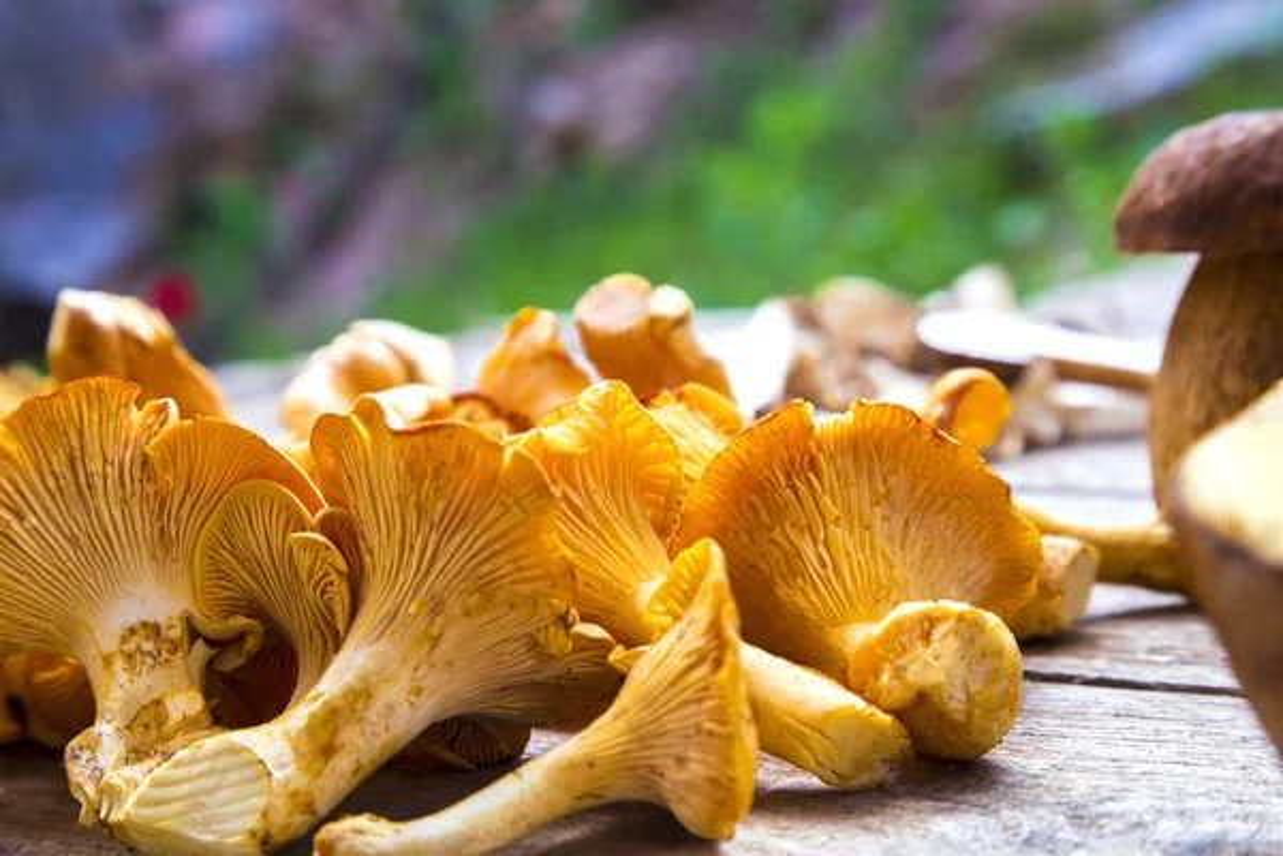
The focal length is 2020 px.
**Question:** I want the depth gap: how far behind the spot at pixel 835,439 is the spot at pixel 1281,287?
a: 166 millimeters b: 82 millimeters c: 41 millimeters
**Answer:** b

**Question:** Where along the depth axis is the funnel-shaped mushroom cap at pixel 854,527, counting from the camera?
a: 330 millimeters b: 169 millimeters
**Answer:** a

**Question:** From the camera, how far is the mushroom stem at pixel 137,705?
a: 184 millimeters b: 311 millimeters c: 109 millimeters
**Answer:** b

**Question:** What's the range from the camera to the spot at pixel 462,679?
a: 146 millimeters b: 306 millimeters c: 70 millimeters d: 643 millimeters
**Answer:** b

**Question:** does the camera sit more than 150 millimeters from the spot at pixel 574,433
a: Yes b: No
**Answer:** a

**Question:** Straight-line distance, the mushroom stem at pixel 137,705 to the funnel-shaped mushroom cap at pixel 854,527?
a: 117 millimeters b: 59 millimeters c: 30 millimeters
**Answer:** a

